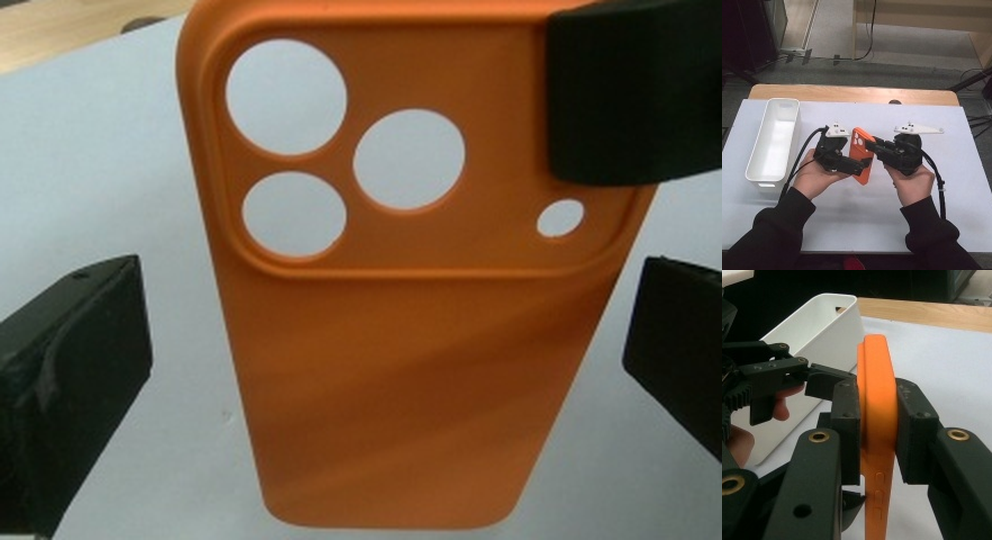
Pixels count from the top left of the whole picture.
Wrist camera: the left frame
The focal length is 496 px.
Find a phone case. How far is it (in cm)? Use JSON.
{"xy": [399, 369], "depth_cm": 8.8}
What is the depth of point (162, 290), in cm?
23.4
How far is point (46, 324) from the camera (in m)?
0.077
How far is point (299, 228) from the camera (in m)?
0.267
